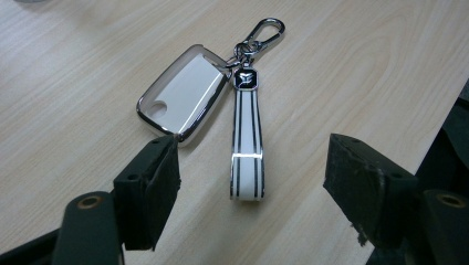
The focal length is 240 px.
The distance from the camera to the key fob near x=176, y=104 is 15 cm.
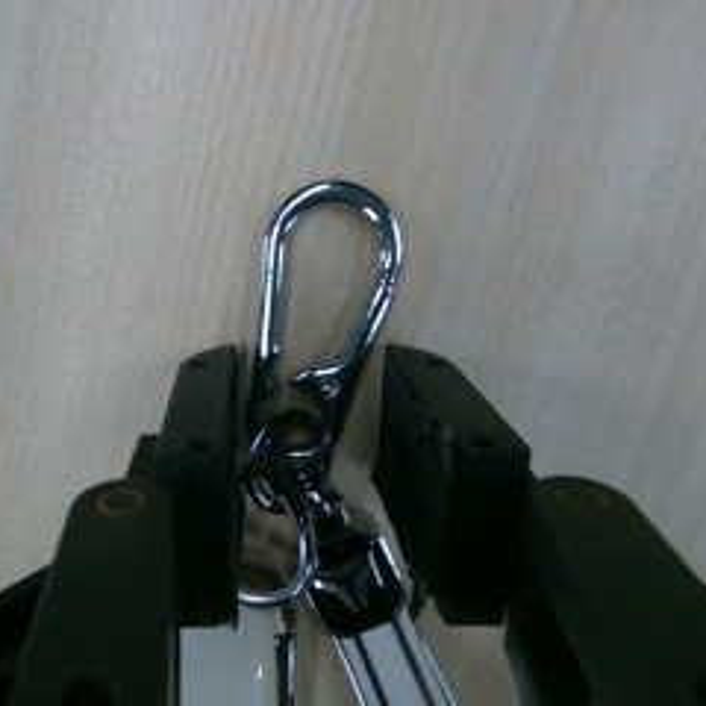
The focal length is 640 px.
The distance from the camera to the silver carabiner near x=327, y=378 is 11 cm.
